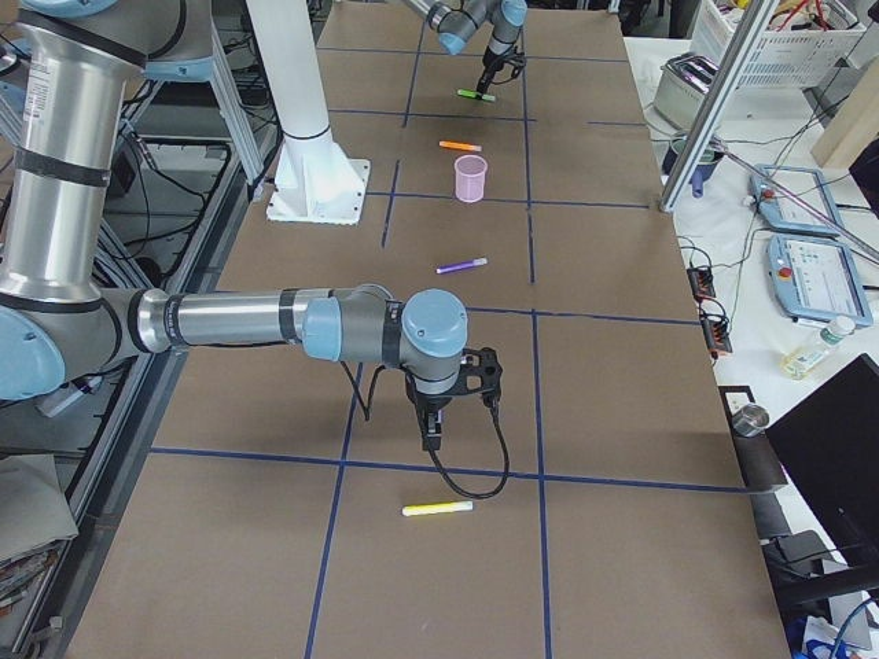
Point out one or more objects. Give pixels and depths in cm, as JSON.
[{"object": "blue teach pendant tablet", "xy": [780, 194], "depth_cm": 155.4}, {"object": "small metal cup", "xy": [750, 420], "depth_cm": 108.8}, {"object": "aluminium frame post", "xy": [725, 91], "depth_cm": 113.0}, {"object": "plastic water bottle", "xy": [812, 349], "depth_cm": 118.1}, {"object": "white plastic crate", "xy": [802, 43], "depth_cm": 184.4}, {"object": "black monitor", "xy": [827, 445], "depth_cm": 85.7}]
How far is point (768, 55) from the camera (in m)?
1.871
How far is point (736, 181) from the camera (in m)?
1.686
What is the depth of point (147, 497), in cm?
98.5
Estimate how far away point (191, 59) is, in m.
0.657
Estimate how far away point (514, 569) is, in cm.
91.3
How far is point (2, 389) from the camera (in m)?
0.573
